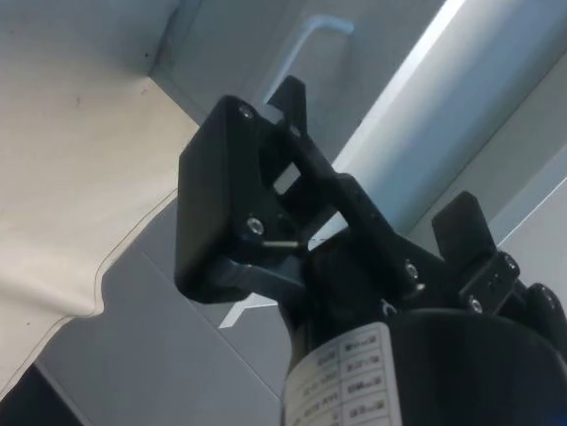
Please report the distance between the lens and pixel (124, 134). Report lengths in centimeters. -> Maybe 63.6 cm.
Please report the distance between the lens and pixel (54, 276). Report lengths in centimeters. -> Maybe 72.6 cm.
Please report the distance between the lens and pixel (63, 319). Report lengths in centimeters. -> Maybe 83.2 cm.
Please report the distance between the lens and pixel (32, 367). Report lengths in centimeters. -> Maybe 157.8 cm.
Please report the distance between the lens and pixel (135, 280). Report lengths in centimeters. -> Maybe 149.2 cm.
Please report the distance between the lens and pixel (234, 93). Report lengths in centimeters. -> Maybe 54.2 cm.
